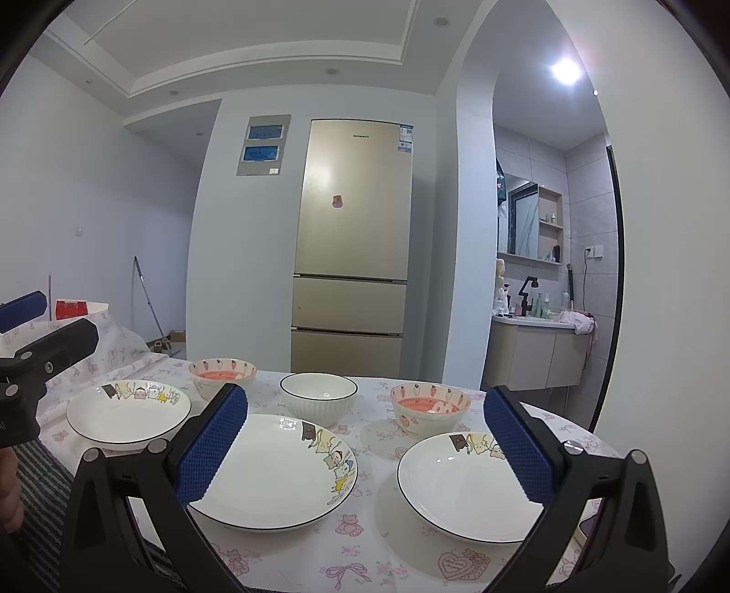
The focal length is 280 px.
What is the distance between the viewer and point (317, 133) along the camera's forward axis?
1189 mm

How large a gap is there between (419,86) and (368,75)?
38.5 centimetres

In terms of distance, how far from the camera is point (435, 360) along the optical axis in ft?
5.045

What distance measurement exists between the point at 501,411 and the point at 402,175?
1324 millimetres

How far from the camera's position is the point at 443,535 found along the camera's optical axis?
188 millimetres

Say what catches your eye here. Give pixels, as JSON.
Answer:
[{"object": "plain white ribbed bowl", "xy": [319, 397]}]

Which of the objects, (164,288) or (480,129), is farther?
(164,288)

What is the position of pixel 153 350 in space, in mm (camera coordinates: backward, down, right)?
(-2532, 506, -2426)

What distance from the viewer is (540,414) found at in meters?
0.432

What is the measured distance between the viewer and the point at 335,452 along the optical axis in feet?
0.939

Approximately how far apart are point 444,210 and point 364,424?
4.719 feet

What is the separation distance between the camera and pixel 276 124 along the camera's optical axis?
1640 mm

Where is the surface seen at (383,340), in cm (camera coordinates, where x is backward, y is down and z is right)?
(-127.6, 15.7, 9.1)

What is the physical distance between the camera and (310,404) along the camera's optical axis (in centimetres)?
34.5

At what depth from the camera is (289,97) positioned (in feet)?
5.323

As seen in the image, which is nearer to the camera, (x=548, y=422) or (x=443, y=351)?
(x=548, y=422)

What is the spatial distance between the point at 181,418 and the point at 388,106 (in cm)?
215.8

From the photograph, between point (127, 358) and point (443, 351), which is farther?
point (443, 351)
